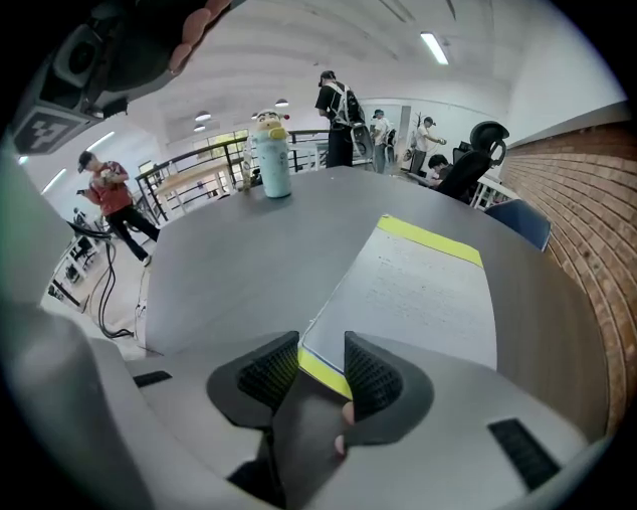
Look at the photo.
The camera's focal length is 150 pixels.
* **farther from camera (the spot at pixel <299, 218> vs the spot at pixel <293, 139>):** The spot at pixel <293, 139>.
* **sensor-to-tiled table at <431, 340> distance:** Not found.
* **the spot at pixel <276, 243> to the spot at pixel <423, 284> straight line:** 0.212 metres.
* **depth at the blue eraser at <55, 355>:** No blue eraser in view.
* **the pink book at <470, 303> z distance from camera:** Not visible.
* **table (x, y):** <228, 261>
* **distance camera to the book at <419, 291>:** 0.149 metres.
